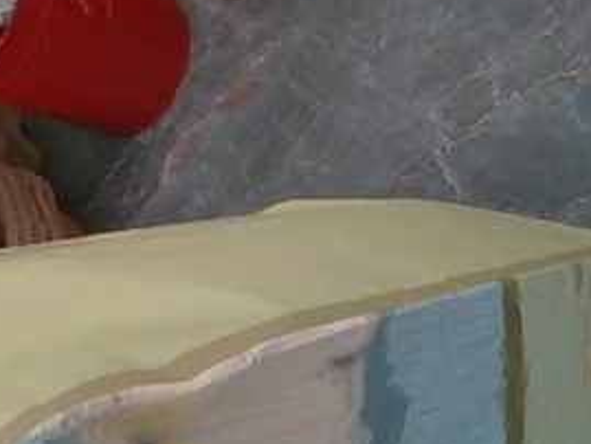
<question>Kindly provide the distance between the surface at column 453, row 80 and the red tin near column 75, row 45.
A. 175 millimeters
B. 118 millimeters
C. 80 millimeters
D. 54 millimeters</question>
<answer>A. 175 millimeters</answer>
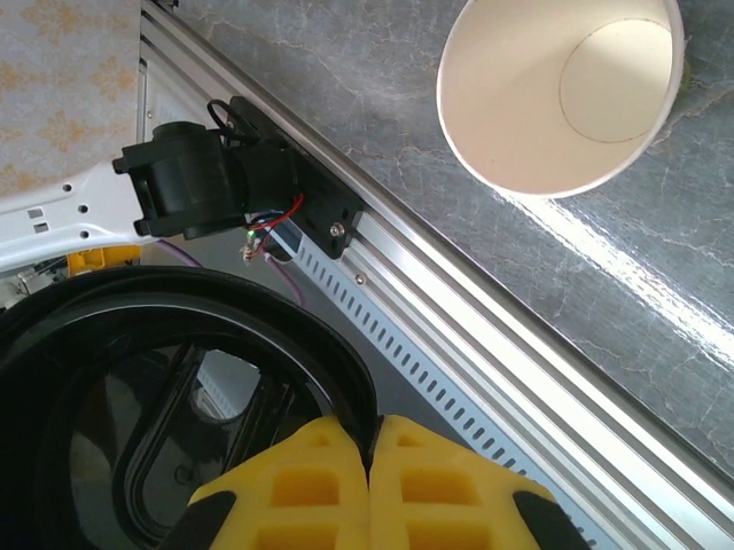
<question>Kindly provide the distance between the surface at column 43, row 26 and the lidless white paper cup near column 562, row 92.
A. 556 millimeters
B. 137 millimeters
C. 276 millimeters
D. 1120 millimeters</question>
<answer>A. 556 millimeters</answer>
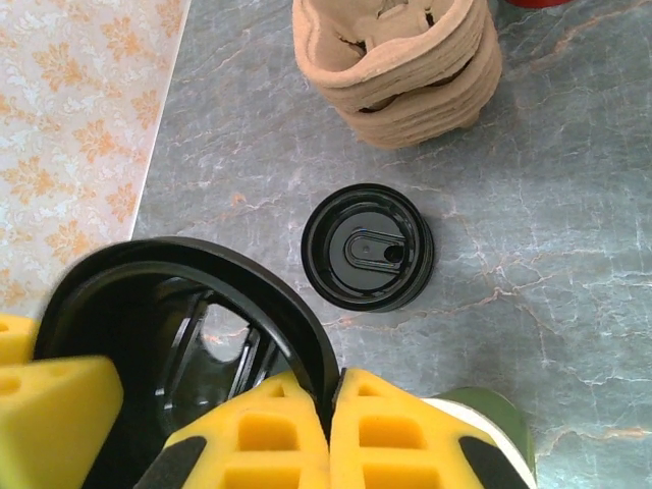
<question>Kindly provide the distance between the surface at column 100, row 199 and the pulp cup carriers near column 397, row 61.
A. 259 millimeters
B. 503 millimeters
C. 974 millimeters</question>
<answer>B. 503 millimeters</answer>
